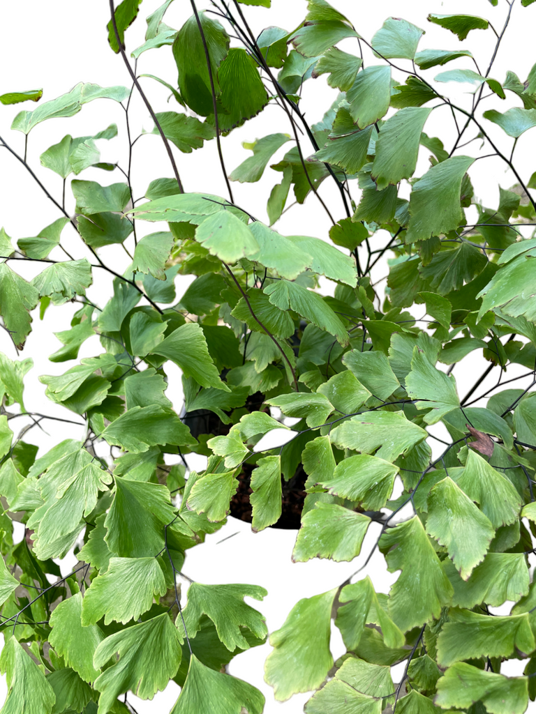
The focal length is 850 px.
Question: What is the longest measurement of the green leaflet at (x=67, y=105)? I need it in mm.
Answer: 69mm.

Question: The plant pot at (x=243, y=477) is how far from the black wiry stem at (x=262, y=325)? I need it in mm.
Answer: 156mm.

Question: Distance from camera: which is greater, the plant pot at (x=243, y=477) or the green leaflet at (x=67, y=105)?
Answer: The plant pot.

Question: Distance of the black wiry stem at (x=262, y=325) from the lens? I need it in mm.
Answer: 447mm.

